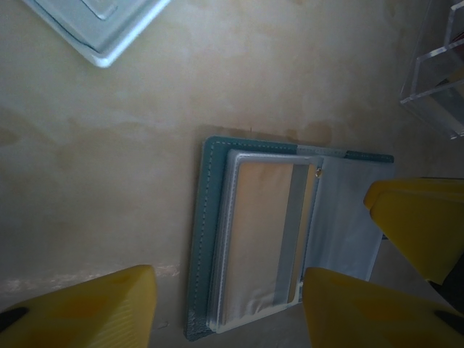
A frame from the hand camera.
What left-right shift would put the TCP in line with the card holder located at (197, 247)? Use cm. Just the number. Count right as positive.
-1.5
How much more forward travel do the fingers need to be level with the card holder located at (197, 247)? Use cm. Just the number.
3.9
